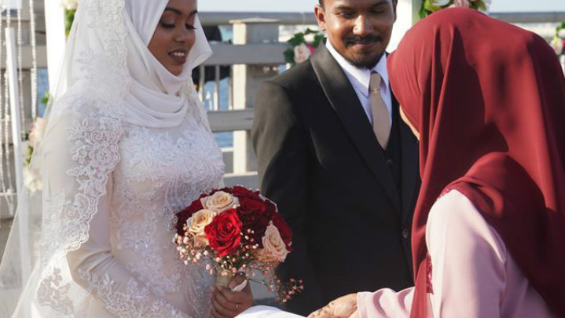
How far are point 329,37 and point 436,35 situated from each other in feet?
4.49

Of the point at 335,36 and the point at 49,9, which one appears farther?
the point at 49,9

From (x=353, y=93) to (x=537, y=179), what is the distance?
1.42m

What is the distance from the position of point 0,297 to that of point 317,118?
136cm

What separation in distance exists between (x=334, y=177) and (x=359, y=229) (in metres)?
0.21

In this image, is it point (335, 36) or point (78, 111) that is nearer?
point (78, 111)

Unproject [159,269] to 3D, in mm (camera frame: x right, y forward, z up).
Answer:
(-405, 2805, -363)

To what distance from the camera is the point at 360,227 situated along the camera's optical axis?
3.09 metres

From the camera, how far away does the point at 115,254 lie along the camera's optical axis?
2.75 m

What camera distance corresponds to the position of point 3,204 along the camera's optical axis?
597 centimetres

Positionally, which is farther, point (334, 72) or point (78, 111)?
point (334, 72)

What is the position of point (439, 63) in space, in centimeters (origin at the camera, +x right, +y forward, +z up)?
(35, 188, 21)

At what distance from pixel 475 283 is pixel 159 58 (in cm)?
149

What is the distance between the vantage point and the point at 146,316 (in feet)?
8.81

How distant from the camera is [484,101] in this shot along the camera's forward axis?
6.05ft

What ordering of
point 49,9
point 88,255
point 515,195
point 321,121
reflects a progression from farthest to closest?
point 49,9 > point 321,121 > point 88,255 > point 515,195

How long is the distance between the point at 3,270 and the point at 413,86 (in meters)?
1.90

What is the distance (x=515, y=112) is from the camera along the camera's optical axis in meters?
1.82

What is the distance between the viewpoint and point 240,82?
7.11 m

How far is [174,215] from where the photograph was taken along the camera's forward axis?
111 inches

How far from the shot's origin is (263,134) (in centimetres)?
311

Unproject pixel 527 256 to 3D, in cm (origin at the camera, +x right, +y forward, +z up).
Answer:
(51, 178, -20)

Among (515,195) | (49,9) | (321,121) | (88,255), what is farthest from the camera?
(49,9)
